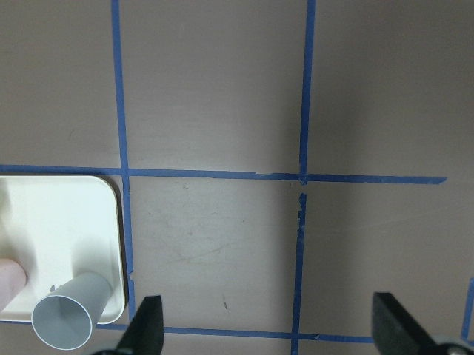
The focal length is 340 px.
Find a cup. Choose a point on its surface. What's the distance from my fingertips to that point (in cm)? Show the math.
Where the fingertips would meet: pixel (265, 301), depth ~ 16.0 cm
Cup: pixel (64, 317), depth ~ 46.7 cm
Ahead = object depth - fingertip depth = 46.7 - 16.0 = 30.7 cm
Right of the fingertips ~ -25.0 cm
Down from the fingertips ~ 13.2 cm
Distance = sqrt(ahead**2 + right**2 + down**2) = sqrt(30.7**2 + (-25.0)**2 + 13.2**2) = 41.7 cm
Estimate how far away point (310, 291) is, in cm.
49.2
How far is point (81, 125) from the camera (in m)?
0.457
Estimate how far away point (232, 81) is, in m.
0.438
